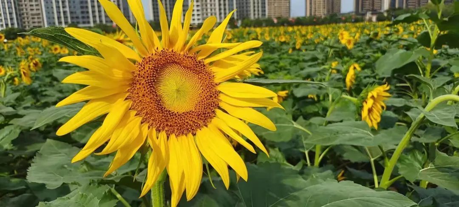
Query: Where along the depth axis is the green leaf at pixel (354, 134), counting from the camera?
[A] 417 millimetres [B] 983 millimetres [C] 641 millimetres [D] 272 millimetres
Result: [B] 983 millimetres
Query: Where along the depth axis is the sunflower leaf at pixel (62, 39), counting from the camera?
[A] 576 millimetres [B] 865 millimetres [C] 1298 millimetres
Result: [A] 576 millimetres
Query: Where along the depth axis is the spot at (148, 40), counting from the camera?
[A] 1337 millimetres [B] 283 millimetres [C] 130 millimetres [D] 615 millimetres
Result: [D] 615 millimetres
